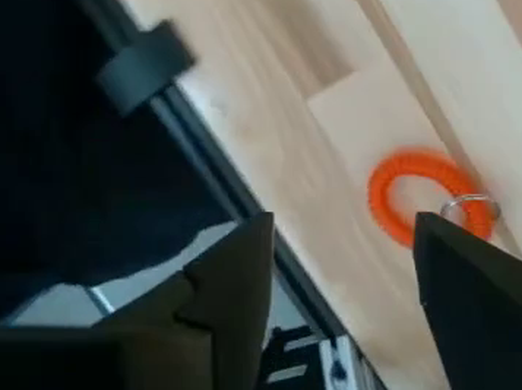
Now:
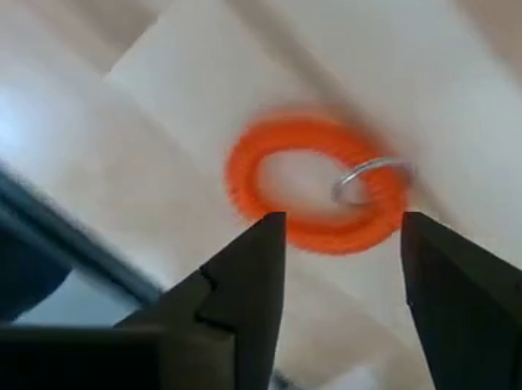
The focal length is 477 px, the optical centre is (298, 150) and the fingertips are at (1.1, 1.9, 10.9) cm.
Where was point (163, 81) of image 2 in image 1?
[343, 111]
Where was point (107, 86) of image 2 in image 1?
[307, 108]
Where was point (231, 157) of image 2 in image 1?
[375, 172]
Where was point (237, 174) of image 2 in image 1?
[376, 184]
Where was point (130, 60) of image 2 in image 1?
[328, 96]
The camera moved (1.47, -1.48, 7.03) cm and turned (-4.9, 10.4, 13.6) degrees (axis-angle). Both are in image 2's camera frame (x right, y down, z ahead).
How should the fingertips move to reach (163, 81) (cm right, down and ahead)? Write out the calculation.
Match in image 1: (343, 111)
Lens distortion: small
Without the rotation = (343, 111) rotated by (4.9, -10.4, -13.6) degrees = (241, 70)
Parallax in x = 241 - 163 = 78 px
Pixels from centre = 241 - 298 = -57 px
Depth = (focal length * move right - pixels from centre * move ahead) / parallax = (477 * 1.47 - (-57) * 7.03) / 78 = (701.19 - (-400.71)) / 78 = 1101.9 / 78 = 14.1 cm
Right of the camera = (x - centre x) * depth / focal length = (163 - 298) * 14.1 / 477 = -4.0 cm
Down from the camera = (y - centre y) * depth / focal length = (81 - 150) * 14.1 / 477 = -2.0 cm
Offset = (right, down, depth) - fingertips = (-4.0, -2.0, 14.1) - (1.1, 1.9, 10.9) = (-5.1, -3.9, 3.2) cm
Between the fingers? no
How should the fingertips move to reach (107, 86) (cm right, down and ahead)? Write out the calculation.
Match in image 1: (307, 108)
Lens distortion: small
Without the rotation = (307, 108) rotated by (4.9, -10.4, -13.6) degrees = (205, 75)
Parallax in x = 205 - 107 = 98 px
Pixels from centre = 205 - 298 = -93 px
Depth = (focal length * move right - pixels from centre * move ahead) / parallax = (477 * 1.47 - (-93) * 7.03) / 98 = (701.19 - (-653.79)) / 98 = 1354.98 / 98 = 13.8 cm
Right of the camera = (x - centre x) * depth / focal length = (107 - 298) * 13.8 / 477 = -5.5 cm
Down from the camera = (y - centre y) * depth / focal length = (86 - 150) * 13.8 / 477 = -1.9 cm
Offset = (right, down, depth) - fingertips = (-5.5, -1.9, 13.8) - (1.1, 1.9, 10.9) = (-6.6, -3.8, 2.9) cm
Between the fingers? no
